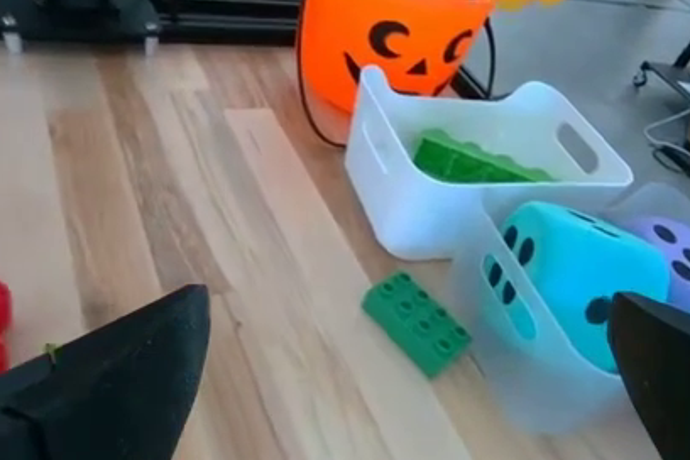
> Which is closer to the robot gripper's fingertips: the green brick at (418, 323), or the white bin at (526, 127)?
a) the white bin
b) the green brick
b) the green brick
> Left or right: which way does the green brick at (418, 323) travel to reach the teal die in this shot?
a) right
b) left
a) right
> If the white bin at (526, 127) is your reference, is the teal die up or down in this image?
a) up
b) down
b) down
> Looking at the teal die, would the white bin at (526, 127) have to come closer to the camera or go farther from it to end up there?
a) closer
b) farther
a) closer
